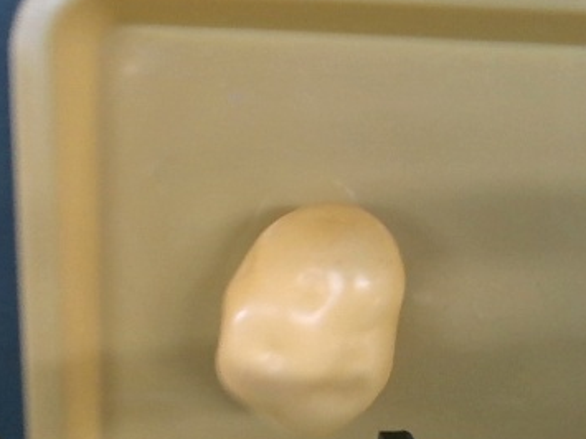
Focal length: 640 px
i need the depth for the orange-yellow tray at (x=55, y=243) Around 24.3 cm.
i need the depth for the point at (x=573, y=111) Around 27.1 cm.
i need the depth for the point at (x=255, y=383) Around 24.5 cm.
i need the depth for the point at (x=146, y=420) Around 28.9 cm.
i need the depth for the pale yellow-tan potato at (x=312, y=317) Around 24.0 cm.
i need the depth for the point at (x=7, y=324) Around 27.8 cm.
